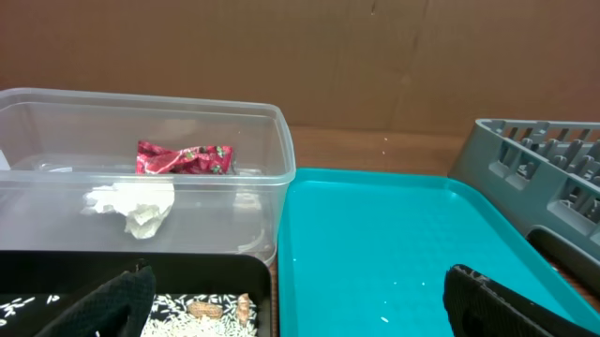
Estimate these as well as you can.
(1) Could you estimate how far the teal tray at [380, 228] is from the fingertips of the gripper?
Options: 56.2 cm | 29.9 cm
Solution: 29.9 cm
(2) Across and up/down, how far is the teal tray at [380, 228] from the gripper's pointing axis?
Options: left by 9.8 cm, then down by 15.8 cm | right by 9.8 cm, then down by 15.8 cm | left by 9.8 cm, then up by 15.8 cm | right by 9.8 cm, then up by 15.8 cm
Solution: right by 9.8 cm, then down by 15.8 cm
